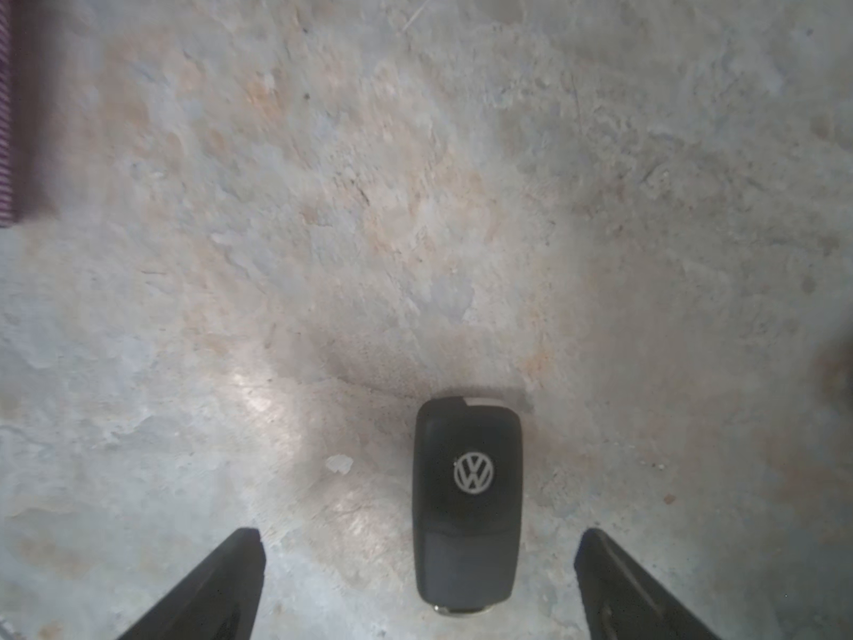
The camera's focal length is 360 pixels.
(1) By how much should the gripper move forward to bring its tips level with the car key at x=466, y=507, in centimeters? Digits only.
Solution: 1.4
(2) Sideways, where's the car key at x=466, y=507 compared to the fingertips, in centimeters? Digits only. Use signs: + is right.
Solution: +1.4
